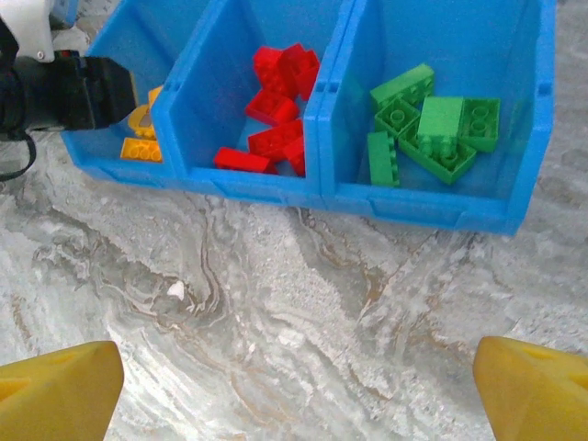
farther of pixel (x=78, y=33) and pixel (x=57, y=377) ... Pixel (x=78, y=33).
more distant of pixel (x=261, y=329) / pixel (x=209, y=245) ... Pixel (x=209, y=245).
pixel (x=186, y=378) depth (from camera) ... 32.7 centimeters.
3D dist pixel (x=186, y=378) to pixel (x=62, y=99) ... 26.9 centimeters.
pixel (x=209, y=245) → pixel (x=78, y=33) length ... 57.8 centimeters.
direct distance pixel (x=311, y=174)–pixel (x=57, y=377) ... 24.4 centimeters.
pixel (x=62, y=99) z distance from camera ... 30.5 centimeters.
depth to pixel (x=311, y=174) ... 29.7 centimeters.
